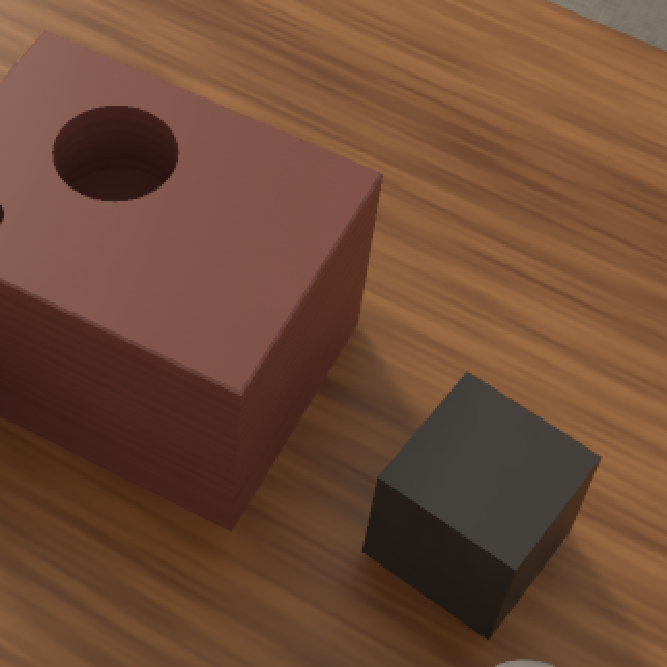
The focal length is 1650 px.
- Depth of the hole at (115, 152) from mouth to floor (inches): 0.8 inches
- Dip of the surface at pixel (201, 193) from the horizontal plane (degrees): 0 degrees
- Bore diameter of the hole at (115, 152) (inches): 1.0 inches
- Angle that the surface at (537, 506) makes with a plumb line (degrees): 90 degrees
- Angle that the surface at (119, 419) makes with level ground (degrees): 90 degrees
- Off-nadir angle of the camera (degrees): 35 degrees
